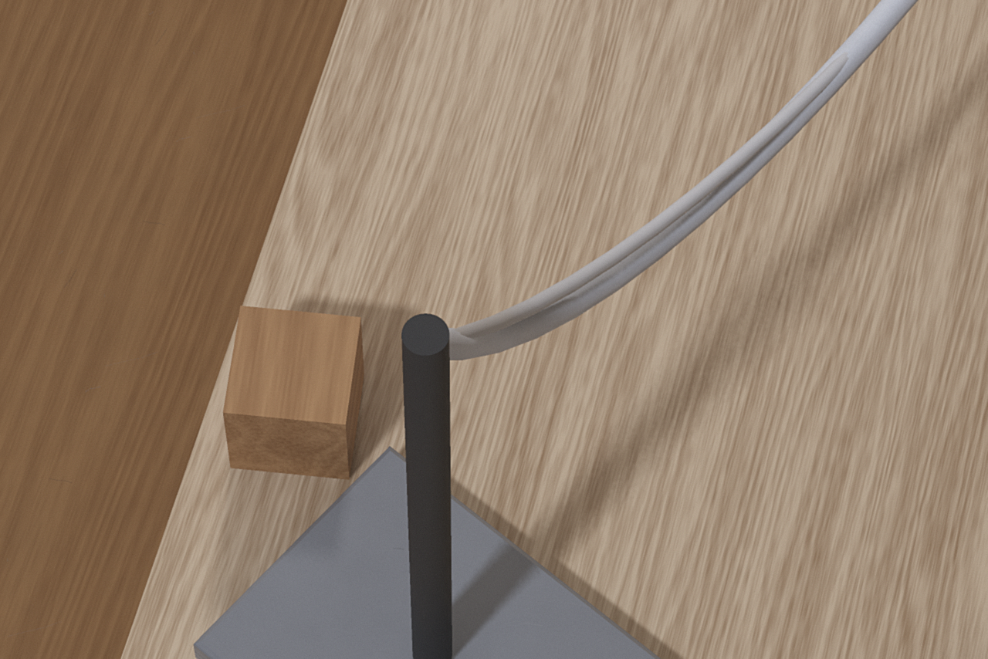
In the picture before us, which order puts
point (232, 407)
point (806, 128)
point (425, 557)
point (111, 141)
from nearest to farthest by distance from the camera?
1. point (425, 557)
2. point (232, 407)
3. point (806, 128)
4. point (111, 141)

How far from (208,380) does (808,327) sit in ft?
3.109

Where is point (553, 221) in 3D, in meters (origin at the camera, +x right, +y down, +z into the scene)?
(0.021, -0.039, 1.205)

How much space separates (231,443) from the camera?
1.140 meters

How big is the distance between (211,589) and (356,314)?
4.57 inches

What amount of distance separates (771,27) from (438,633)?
0.295 meters

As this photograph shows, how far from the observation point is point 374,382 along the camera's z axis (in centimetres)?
117.3

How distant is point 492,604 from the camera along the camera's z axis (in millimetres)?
1116

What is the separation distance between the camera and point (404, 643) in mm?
1109

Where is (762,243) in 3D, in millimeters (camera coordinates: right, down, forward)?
(96, -31, 1202)

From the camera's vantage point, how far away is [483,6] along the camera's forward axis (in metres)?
1.250

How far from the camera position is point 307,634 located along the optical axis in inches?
43.71

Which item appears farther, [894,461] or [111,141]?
[111,141]

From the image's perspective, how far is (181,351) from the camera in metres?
2.097

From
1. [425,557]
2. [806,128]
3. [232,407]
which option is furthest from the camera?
[806,128]

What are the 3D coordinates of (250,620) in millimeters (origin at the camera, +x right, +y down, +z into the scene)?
(-80, 96, 1113)

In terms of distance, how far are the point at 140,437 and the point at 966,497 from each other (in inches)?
38.99

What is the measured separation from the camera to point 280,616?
1.113m

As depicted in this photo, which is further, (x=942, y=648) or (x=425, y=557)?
(x=942, y=648)

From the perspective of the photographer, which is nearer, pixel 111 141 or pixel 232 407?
pixel 232 407

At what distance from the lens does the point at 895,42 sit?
1.244 metres

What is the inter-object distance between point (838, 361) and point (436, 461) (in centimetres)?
25.0

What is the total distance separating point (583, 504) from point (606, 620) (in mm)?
52
